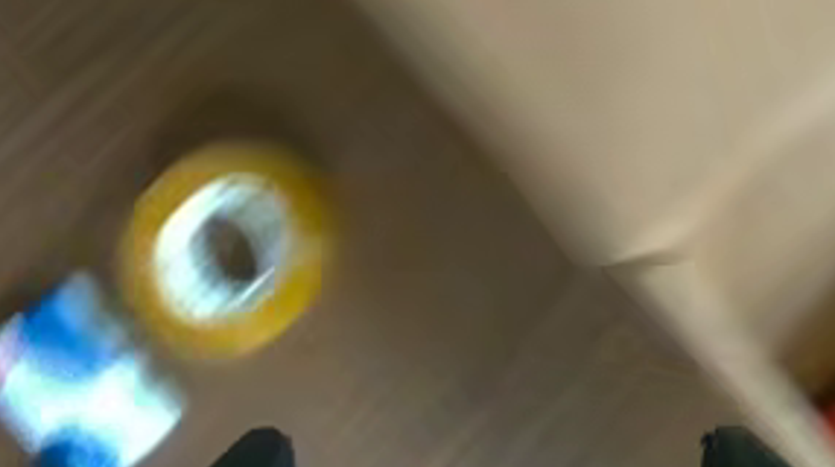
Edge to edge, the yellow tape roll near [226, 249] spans 0.063 metres.
